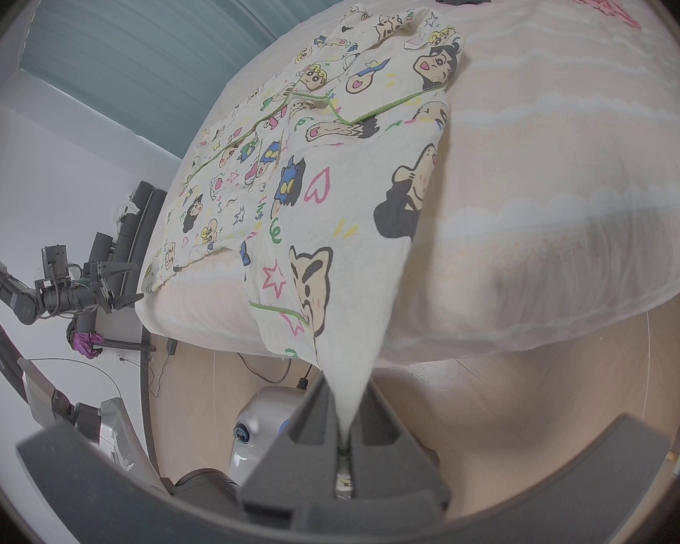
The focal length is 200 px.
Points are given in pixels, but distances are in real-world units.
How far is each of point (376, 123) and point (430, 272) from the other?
110mm

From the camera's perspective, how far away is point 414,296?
10.6cm

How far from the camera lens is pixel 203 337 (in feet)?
0.88

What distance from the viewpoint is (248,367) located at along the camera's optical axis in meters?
0.72

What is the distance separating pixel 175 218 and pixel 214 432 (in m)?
1.03

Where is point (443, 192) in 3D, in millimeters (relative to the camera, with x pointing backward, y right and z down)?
(-101, 58, -44)

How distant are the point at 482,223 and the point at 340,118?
13.3 centimetres

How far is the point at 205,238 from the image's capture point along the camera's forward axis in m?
0.23

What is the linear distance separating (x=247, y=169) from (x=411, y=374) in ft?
1.83

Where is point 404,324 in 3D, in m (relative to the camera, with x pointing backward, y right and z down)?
(-0.113, 0.037, 0.030)

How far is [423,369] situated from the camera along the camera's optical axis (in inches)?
18.51

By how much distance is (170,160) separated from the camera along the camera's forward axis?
1654 mm

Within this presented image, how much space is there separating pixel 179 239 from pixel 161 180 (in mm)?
2289

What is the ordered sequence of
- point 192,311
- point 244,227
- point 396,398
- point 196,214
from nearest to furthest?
1. point 244,227
2. point 192,311
3. point 196,214
4. point 396,398

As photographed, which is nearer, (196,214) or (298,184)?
(298,184)

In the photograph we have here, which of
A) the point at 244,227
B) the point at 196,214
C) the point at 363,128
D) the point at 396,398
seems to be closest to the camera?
the point at 363,128

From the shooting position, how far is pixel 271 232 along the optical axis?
0.483 ft

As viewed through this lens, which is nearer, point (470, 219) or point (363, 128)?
point (470, 219)

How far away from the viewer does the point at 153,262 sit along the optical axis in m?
0.40

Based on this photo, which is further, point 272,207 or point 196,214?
point 196,214

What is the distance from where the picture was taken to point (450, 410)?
40.2 cm

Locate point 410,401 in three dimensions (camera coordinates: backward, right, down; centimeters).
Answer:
(-45.4, 17.8, 33.0)

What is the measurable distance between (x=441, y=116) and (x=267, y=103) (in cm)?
33.2
